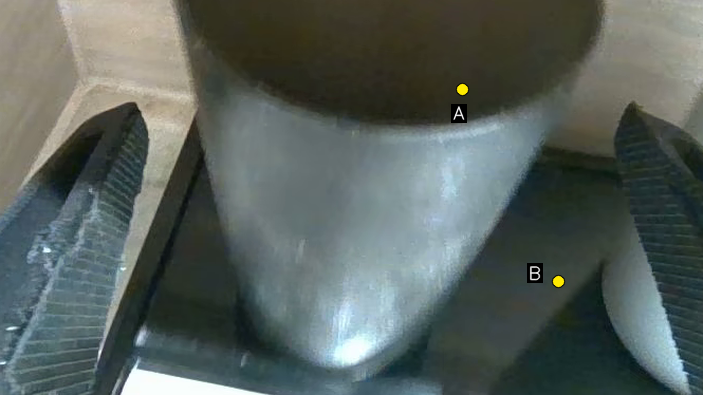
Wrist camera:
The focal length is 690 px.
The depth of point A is 145 millimeters.
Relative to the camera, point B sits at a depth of 220 millimeters.
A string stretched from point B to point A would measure 100 millimeters.
